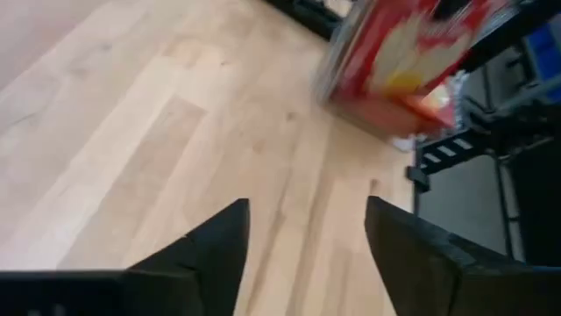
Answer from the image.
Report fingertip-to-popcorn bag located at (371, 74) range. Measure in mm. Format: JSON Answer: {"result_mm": 332}
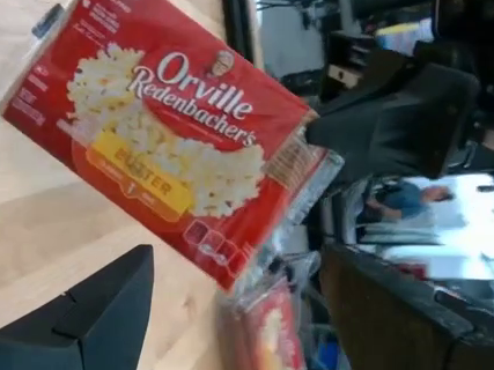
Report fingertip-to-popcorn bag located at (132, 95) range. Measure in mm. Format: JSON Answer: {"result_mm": 106}
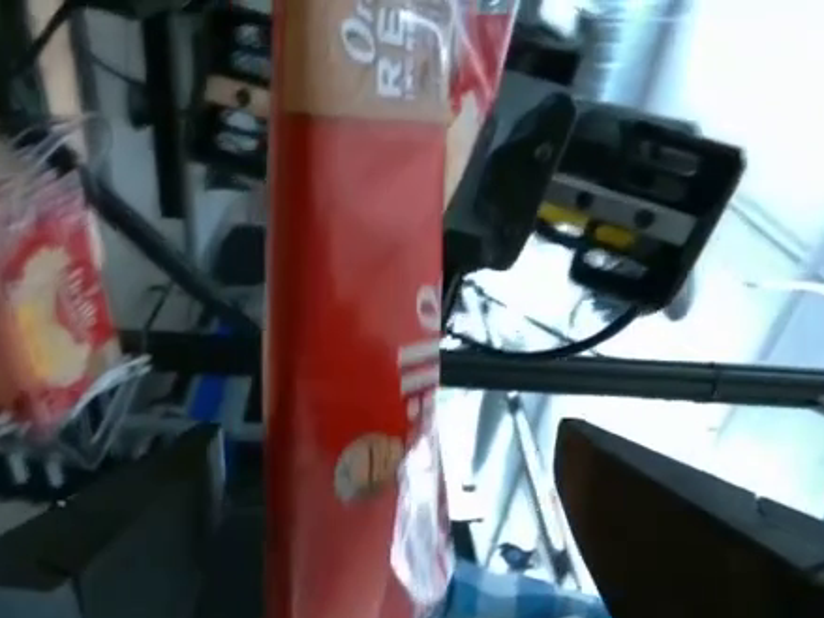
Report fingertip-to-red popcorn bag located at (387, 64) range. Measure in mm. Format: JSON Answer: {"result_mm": 64}
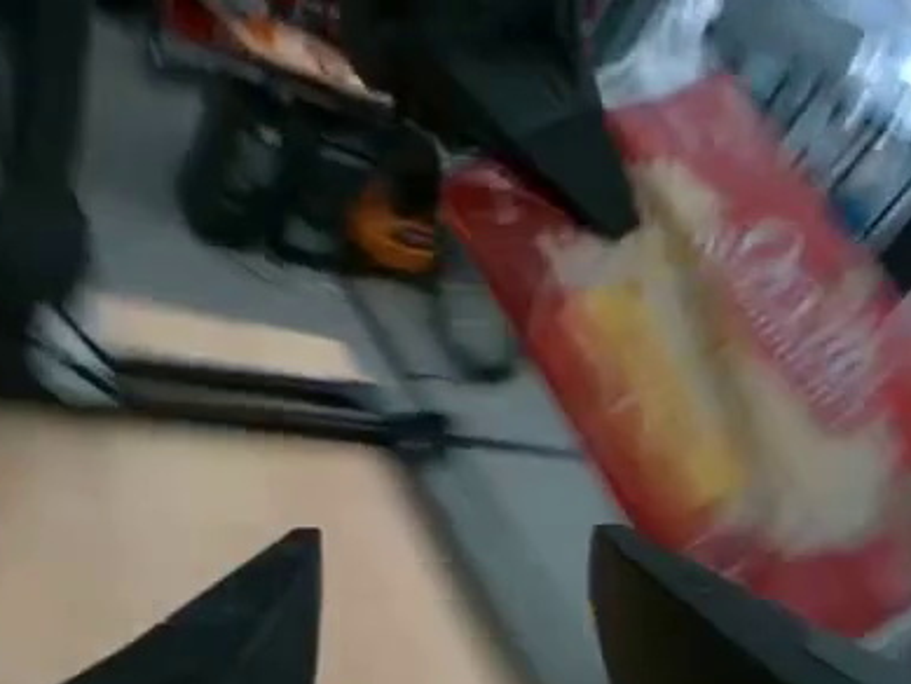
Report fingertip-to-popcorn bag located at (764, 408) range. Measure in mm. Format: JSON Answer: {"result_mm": 124}
